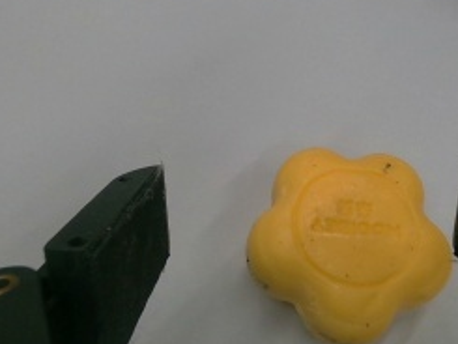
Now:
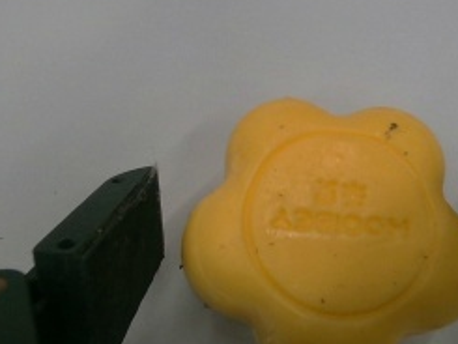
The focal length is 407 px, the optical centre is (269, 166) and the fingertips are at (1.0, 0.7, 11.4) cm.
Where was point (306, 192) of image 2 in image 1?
[333, 207]
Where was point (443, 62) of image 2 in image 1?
[424, 122]
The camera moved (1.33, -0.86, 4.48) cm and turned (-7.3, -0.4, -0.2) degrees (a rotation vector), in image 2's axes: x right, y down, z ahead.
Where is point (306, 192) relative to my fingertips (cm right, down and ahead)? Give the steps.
In image 1: (333, 207)
Lens distortion: small
Corrected for the turn = (333, 207) rotated by (7.3, 0.4, 0.2) degrees = (336, 155)
Shift in y = 155 - 192 = -37 px
Pixels from centre = 155 - 166 = -11 px
Depth = (focal length * move down - pixels from centre * move ahead) / shift = (407 * (-0.86) - (-11) * 4.48) / (-37) = (-350.02 - (-49.28)) / (-37) = -300.74 / (-37) = 8.1 cm
Right of the camera = (x - centre x) * depth / focal length = (306 - 269) * 8.1 / 407 = 0.7 cm
Down from the camera = (y - centre y) * depth / focal length = (192 - 166) * 8.1 / 407 = 0.5 cm
From the fingertips = (right, down, depth) - fingertips = (0.7, 0.5, 8.1) - (1.0, 0.7, 11.4) = (-0.3, -0.2, -3.3) cm
Would closing now pinch that exact spot? maybe
